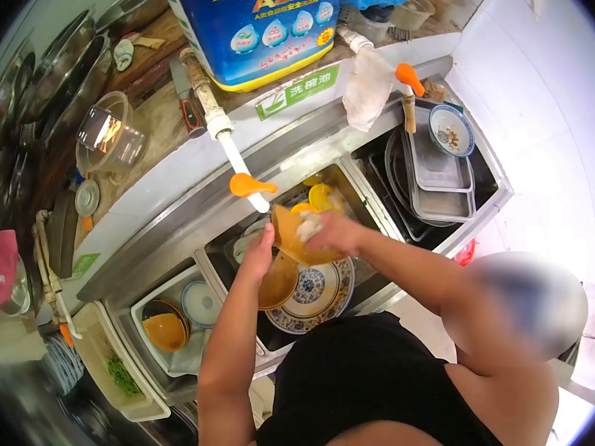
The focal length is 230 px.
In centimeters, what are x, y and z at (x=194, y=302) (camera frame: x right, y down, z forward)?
(-40.2, 31.1, 79.3)

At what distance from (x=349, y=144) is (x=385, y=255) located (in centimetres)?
45.0

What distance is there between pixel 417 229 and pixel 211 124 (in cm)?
71.3

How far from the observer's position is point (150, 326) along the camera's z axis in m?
0.722

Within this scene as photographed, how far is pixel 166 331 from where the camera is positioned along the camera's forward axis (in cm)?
73.1

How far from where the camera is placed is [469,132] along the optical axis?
1.925ft

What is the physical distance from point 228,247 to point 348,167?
525 millimetres

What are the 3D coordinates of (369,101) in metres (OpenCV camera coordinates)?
(0.149, -0.252, 0.409)

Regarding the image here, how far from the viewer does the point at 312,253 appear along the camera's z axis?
46.0 cm

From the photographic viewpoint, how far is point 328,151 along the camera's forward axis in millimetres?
681

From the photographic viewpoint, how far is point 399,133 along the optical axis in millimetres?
696

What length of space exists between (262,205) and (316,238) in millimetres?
137

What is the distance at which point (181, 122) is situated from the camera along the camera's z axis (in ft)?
1.216

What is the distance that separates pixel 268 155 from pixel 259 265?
0.977 ft

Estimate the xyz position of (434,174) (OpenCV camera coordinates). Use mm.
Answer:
(459, -161, 654)

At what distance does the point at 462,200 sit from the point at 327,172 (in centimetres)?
51.6

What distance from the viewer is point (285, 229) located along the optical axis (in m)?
0.474

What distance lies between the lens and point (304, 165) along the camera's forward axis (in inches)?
26.44
